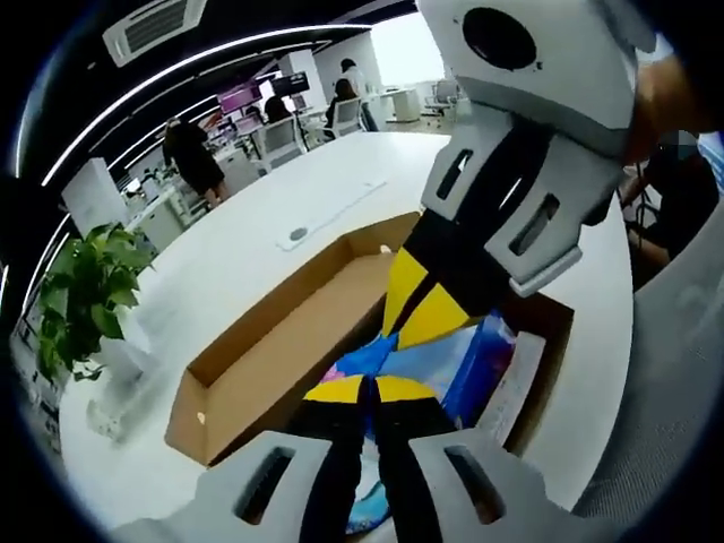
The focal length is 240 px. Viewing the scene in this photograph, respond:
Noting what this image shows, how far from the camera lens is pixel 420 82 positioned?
388.0 centimetres

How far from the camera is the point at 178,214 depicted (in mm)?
2276

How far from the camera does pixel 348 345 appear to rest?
0.185 m

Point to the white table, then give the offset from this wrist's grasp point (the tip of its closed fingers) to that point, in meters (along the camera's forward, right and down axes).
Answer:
(249, 249), offset (0.360, -0.265, -0.097)

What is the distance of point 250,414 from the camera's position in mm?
150

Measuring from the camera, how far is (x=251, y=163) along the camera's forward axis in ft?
8.344

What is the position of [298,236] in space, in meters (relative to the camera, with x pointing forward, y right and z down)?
(0.467, -0.145, -0.067)

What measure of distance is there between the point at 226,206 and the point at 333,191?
48.7 cm

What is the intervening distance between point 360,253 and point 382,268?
9.4 centimetres

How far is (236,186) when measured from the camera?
2.533 metres

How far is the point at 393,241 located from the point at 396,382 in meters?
0.199

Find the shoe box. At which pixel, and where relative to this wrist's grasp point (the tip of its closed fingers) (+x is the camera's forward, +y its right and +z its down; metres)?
[272, 339], offset (0.140, -0.116, 0.034)

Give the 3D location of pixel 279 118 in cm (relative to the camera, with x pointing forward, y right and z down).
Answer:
(193.4, -90.5, -153.2)

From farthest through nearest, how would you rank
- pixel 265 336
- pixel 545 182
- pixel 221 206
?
pixel 221 206 → pixel 265 336 → pixel 545 182

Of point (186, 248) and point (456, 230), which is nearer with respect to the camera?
point (456, 230)

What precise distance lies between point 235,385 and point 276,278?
0.214 metres

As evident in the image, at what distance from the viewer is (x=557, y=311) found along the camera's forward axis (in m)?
0.152

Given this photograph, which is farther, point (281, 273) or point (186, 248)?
point (186, 248)

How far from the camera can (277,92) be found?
2709mm
